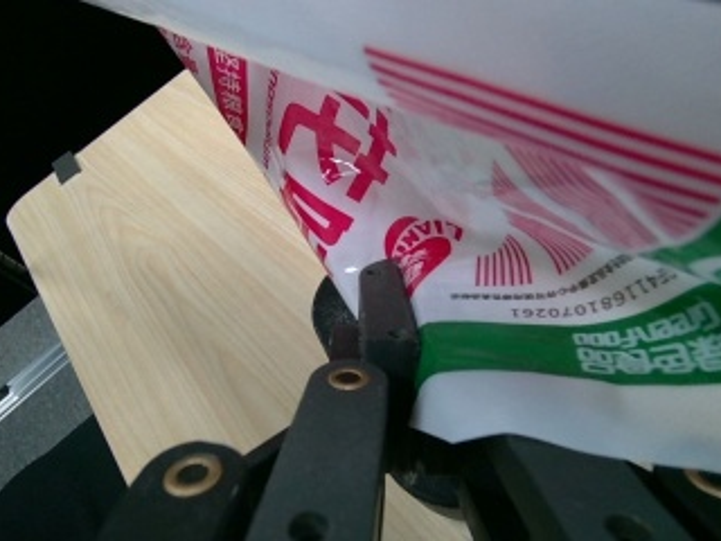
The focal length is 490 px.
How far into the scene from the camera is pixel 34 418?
113.5 cm

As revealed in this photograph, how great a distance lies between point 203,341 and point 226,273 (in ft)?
0.14

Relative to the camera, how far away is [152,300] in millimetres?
288

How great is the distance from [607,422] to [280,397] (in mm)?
175

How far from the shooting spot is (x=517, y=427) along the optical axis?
0.206 feet

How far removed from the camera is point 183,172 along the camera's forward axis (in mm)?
361

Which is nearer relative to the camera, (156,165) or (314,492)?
(314,492)

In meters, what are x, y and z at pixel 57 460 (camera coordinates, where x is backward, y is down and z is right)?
(-0.345, 0.136, -0.216)

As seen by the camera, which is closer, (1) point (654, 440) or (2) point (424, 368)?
(1) point (654, 440)

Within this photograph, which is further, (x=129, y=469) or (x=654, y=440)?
(x=129, y=469)

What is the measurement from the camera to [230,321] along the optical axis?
0.26 meters

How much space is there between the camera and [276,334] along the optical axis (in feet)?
0.79

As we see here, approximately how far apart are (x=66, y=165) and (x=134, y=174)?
10.4 cm

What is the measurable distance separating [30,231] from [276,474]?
425 mm

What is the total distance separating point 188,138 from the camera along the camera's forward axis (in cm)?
38.8

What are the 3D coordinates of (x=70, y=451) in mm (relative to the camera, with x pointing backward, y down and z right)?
(-347, 130, -207)

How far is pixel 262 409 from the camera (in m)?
0.22

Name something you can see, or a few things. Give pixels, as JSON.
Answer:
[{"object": "bag", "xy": [557, 179]}]
